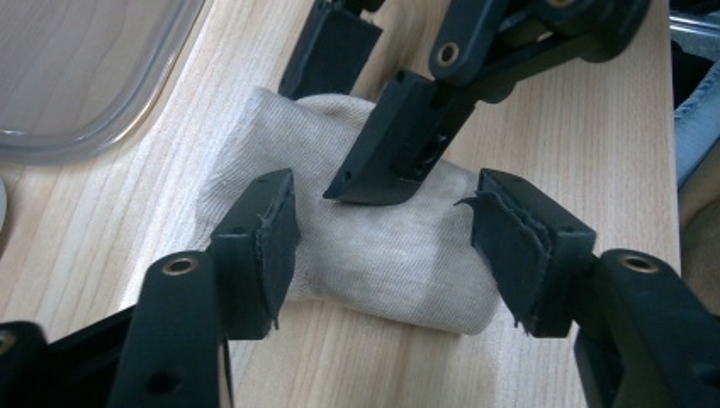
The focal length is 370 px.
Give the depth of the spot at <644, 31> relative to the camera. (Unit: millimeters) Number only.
156
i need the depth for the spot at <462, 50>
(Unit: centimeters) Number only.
7.7
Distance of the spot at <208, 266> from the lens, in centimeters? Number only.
6.1
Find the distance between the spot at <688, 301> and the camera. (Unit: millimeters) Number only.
58
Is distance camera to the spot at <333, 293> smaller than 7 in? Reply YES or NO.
YES.
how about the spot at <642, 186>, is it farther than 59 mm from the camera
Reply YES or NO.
YES.
